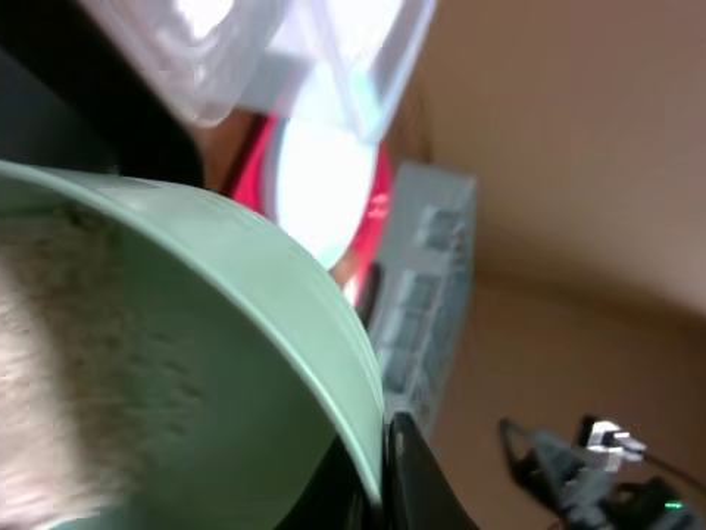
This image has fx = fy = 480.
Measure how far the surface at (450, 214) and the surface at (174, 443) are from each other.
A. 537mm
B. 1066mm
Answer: A
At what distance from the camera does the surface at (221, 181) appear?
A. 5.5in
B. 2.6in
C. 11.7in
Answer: C
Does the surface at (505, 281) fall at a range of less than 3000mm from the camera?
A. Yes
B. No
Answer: A
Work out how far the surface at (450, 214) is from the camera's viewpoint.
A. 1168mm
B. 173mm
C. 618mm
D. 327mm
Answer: C
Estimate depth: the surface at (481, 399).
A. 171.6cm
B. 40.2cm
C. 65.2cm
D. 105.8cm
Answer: D
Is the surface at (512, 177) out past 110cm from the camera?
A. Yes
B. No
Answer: B
